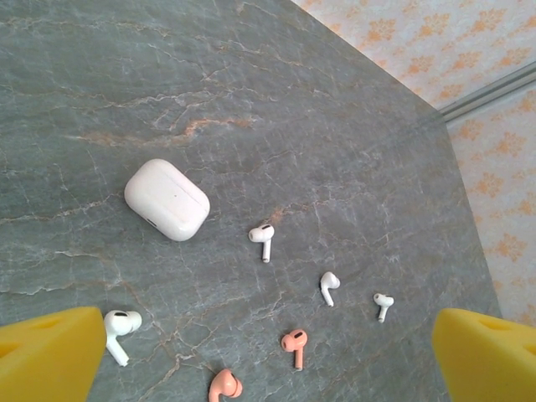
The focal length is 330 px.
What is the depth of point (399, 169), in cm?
52.9
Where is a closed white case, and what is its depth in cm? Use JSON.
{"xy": [166, 199], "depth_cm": 23.0}
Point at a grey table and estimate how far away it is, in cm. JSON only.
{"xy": [293, 100], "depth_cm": 40.1}
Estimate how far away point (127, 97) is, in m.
0.258
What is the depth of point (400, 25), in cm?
56.9
